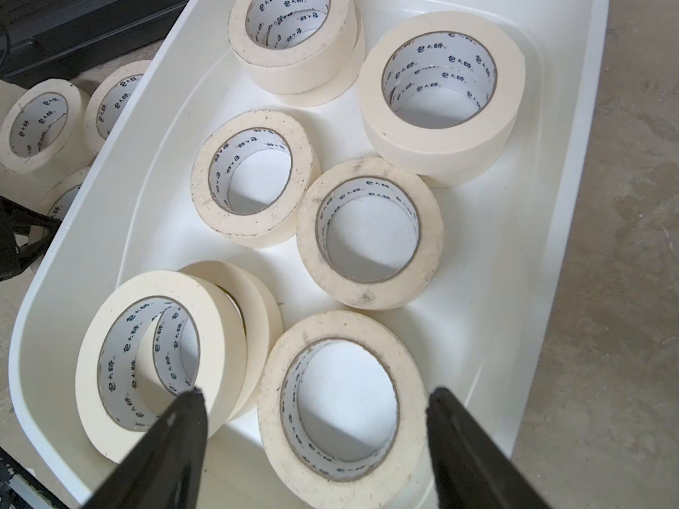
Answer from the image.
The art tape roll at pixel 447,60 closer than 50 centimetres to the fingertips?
yes
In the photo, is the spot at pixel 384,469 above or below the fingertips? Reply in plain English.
The spot at pixel 384,469 appears below the fingertips in the photo.
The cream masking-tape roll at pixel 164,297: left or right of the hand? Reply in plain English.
Going by the photo, left.
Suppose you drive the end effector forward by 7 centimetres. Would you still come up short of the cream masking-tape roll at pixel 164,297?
yes
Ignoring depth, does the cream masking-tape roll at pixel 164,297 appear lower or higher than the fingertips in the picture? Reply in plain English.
In the picture, the cream masking-tape roll at pixel 164,297 appears higher than the fingertips.
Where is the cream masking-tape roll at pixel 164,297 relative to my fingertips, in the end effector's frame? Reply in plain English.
It's 10.8 centimetres left, 8.6 centimetres down and 14.3 centimetres forward.
